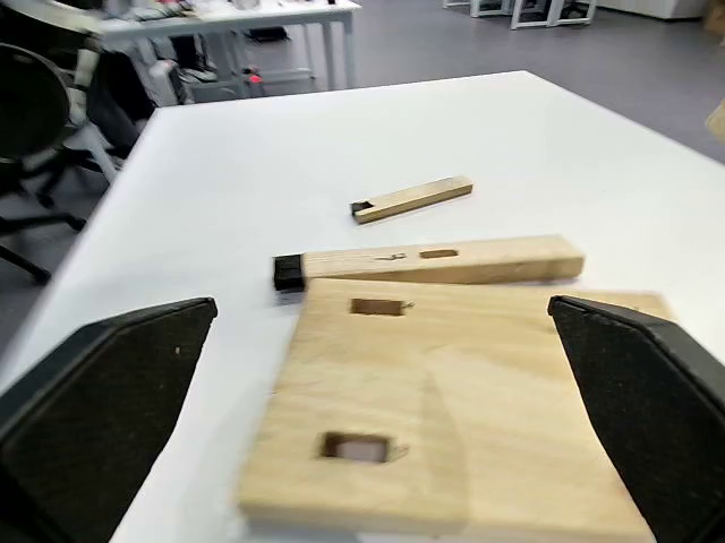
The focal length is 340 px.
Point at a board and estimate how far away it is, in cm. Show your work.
Pixel: (537, 257)
Edge pixels: (274, 273), (584, 255)
Size in pixels = √((584 - 274)² + (273 - 255)²) = 311 px
True size ≈ 23.6 cm
Distance from the camera = focal length × true size / size in pixels = 340 × 23.6 / 311 = 25.8 cm
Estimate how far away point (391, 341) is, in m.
0.201
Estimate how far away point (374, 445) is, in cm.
16.0
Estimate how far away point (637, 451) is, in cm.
6.5
